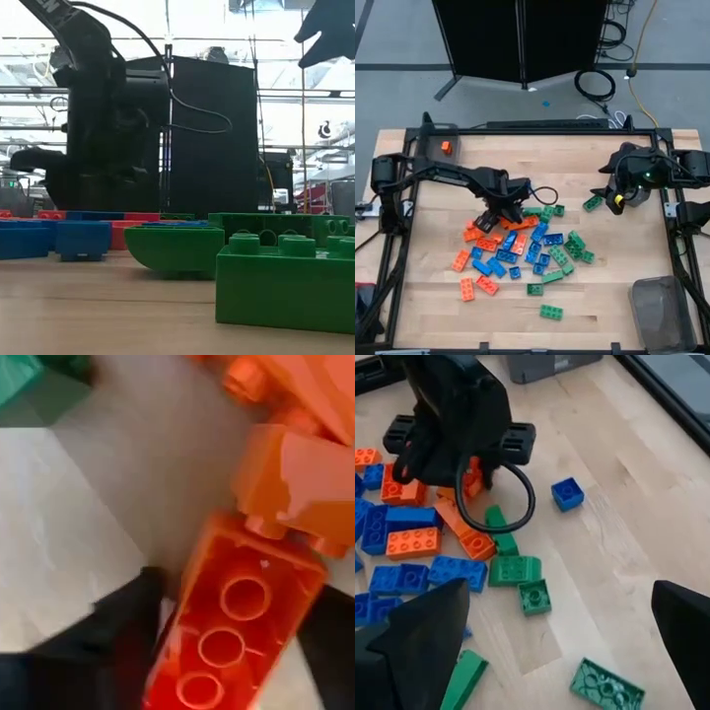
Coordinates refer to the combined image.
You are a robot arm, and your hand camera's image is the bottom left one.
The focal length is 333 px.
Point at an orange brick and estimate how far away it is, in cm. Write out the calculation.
Pixel: (239, 613)
Endpoints: (174, 605), (281, 654)
Size in the image = sqrt((281 - 174)^2 + (654 - 605)^2) = 118 px
True size ≈ 2.5 cm
Depth = focal length * true size / size in the image = 333 * 2.5 / 118 = 7.1 cm
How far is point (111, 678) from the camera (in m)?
0.056
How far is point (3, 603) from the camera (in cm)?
9.2
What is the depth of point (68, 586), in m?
0.091
